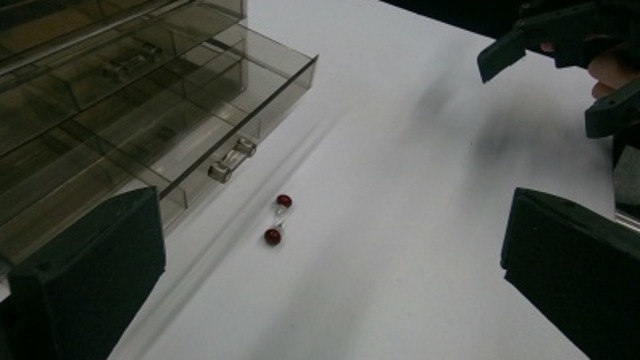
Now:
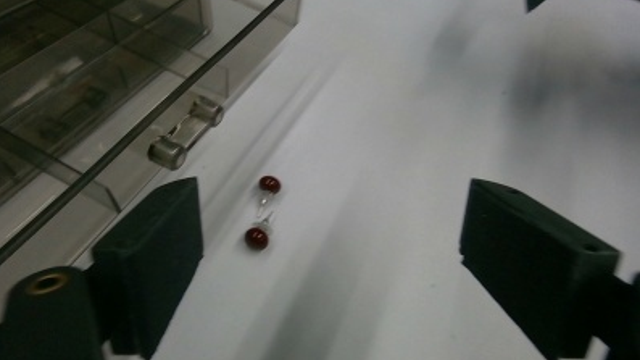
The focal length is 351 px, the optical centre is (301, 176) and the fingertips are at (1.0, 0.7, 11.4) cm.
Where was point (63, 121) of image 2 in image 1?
[146, 149]
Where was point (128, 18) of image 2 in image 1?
[194, 82]
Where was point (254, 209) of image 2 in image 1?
[272, 217]
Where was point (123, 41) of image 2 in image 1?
[189, 97]
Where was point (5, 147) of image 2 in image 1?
[113, 164]
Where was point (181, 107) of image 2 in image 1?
[229, 143]
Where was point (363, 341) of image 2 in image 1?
[349, 320]
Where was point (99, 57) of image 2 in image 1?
[173, 108]
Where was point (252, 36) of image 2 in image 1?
[280, 96]
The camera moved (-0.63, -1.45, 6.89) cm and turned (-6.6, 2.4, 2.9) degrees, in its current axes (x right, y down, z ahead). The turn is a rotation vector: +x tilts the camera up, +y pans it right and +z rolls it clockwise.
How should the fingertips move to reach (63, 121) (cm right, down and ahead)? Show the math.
In image 1: (146, 149)
Lens distortion: small
With the camera's turn undone = (146, 149) rotated by (6.6, -2.4, -2.9) degrees = (123, 115)
Parallax in x = 123 - 63 = 60 px
Pixels from centre = 123 - 301 = -178 px
Depth = (focal length * move right - pixels from centre * move ahead) / parallax = (351 * (-0.63) - (-178) * 6.89) / 60 = (-221.13 - (-1226.42)) / 60 = 1005.29 / 60 = 16.8 cm
Right of the camera = (x - centre x) * depth / focal length = (63 - 301) * 16.8 / 351 = -11.4 cm
Down from the camera = (y - centre y) * depth / focal length = (121 - 176) * 16.8 / 351 = -2.6 cm
Offset = (right, down, depth) - fingertips = (-11.4, -2.6, 16.8) - (1.0, 0.7, 11.4) = (-12.4, -3.3, 5.4) cm
Would the fingertips close on that exact spot? no
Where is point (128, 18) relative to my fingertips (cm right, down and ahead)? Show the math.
In image 1: (194, 82)
Lens distortion: small
With the camera's turn undone = (194, 82) rotated by (6.6, -2.4, -2.9) degrees = (167, 42)
Parallax in x = 167 - 128 = 39 px
Pixels from centre = 167 - 301 = -134 px
Depth = (focal length * move right - pixels from centre * move ahead) / parallax = (351 * (-0.63) - (-134) * 6.89) / 39 = (-221.13 - (-923.26)) / 39 = 702.13 / 39 = 18.0 cm
Right of the camera ~ -9.0 cm
Down from the camera ~ -8.2 cm
Offset = (right, down, depth) - fingertips = (-9.0, -8.2, 18.0) - (1.0, 0.7, 11.4) = (-10.0, -8.9, 6.6) cm
Would the fingertips close on that exact spot? no
